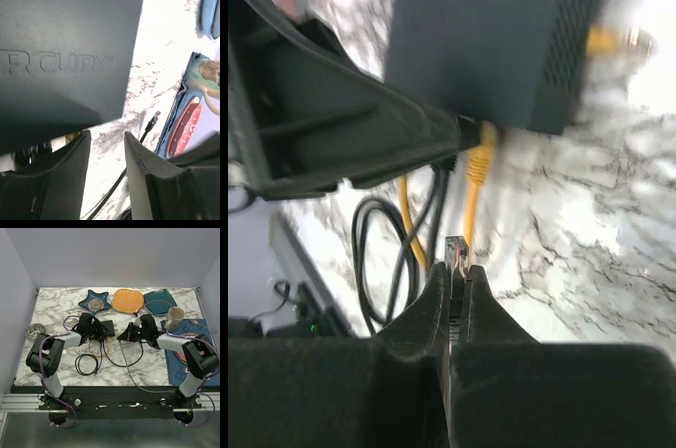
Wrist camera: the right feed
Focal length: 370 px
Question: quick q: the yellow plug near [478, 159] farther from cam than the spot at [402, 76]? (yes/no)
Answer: no

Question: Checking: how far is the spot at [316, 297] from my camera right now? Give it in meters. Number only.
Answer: 0.540

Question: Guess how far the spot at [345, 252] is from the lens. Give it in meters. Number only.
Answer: 0.436

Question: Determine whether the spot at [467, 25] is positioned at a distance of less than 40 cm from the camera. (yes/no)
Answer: yes

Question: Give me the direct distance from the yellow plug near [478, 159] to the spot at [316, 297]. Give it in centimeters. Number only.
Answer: 42.5

